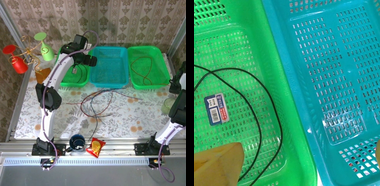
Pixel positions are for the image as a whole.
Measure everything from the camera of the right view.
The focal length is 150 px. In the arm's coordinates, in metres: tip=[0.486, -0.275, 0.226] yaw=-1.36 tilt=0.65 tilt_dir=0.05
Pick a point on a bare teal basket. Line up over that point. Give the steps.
Bare teal basket: at (348, 77)
Spot straight below the gripper: (299, 135)
Offset right in the image ≈ 0.105 m
Offset up in the image ≈ 0.104 m
Image right, in the arm's axes = (cos(yaw), sin(yaw)) = (cos(-1.36), sin(-1.36)) = (0.209, -0.978)
Image up, in the arm's axes = (-sin(yaw), cos(yaw)) = (0.978, 0.209)
Move = offset right · image right + offset up · image up = 0.105 · (0.209, -0.978) + 0.104 · (0.978, 0.209) = (0.124, -0.081) m
New position = tip + move = (0.486, -0.275) + (0.124, -0.081) = (0.610, -0.356) m
Length of the move = √(0.124² + (-0.081)²) = 0.148 m
Lined up before moving (within 0.02 m)? 0.148 ≥ 0.02, so no
